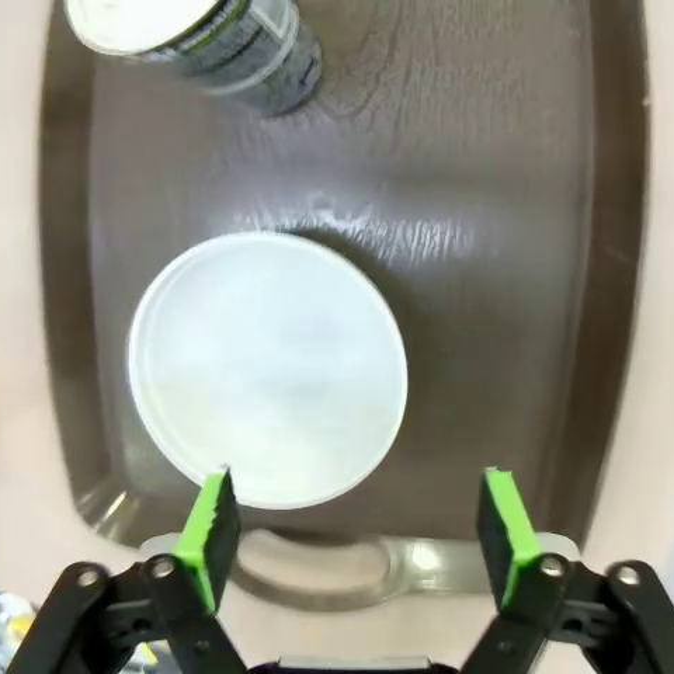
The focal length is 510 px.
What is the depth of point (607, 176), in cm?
20.3
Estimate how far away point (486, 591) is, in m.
0.25
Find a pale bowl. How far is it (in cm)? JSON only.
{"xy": [267, 367], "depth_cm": 23.7}
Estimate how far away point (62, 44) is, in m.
0.20
